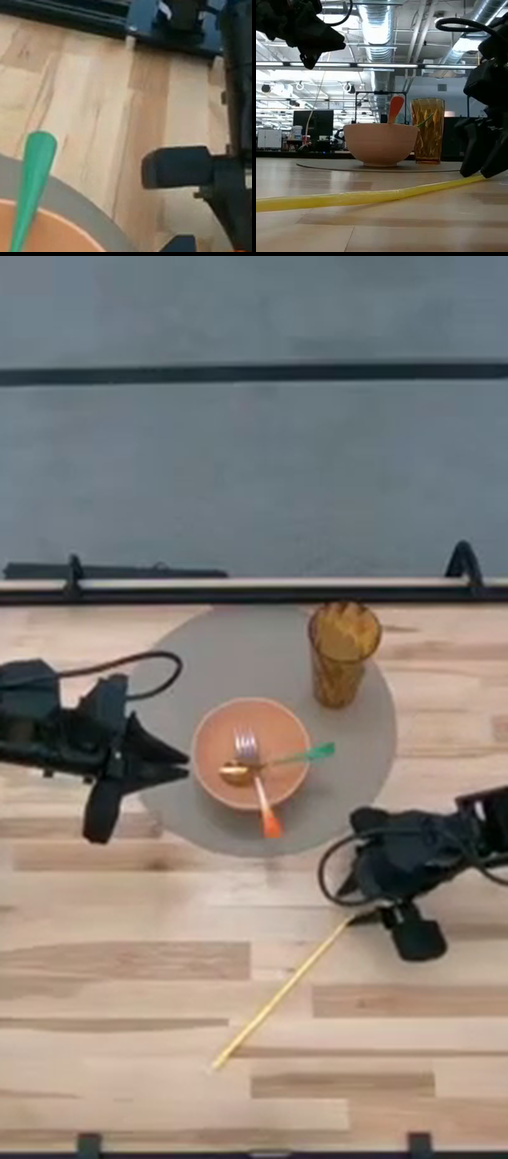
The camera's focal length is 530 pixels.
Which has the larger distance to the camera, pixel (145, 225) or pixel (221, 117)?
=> pixel (221, 117)
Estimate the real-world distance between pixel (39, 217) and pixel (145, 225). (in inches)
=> 5.1
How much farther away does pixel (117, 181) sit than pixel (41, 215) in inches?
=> 5.7
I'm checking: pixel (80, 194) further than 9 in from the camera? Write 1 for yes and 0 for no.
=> 1
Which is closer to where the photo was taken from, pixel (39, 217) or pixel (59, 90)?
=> pixel (39, 217)
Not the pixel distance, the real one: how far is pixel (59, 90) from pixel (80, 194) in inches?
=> 5.8
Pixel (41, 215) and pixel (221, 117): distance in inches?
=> 11.6
